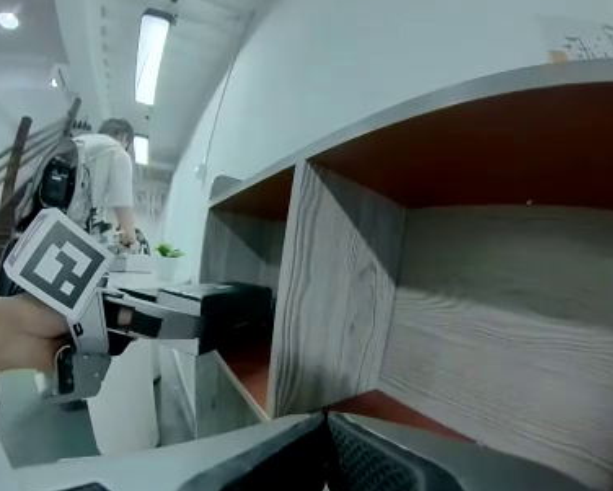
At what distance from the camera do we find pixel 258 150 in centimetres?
67.2

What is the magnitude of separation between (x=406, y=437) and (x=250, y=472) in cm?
5.8

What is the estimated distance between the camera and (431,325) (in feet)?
0.676

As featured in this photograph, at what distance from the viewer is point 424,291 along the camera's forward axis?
21.9cm

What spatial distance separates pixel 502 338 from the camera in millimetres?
150

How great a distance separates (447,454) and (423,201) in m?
0.208

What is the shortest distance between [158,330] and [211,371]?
287 mm

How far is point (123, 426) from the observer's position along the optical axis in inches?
29.21

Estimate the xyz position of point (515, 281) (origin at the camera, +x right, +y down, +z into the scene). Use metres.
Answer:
(0.163, 0.021, 0.152)

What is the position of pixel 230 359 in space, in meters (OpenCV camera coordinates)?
(-0.094, 0.133, 0.270)

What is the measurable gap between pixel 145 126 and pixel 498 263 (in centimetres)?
412.6

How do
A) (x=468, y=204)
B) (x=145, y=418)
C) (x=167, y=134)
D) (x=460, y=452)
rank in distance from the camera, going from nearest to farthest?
(x=460, y=452) < (x=468, y=204) < (x=145, y=418) < (x=167, y=134)

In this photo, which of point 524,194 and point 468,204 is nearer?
point 524,194

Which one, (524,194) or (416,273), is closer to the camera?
(524,194)

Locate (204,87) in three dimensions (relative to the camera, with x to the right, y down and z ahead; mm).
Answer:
(-1032, -1622, 2314)

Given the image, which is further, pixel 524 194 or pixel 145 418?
pixel 145 418

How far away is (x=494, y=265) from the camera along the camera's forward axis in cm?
16.9

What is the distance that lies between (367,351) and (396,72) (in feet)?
1.172

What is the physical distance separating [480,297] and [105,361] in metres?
0.350

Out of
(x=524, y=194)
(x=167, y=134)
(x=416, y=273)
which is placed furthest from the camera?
(x=167, y=134)

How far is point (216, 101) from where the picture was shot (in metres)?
1.616

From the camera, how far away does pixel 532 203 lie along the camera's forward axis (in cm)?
15.0

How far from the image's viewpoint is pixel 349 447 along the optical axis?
7.5cm
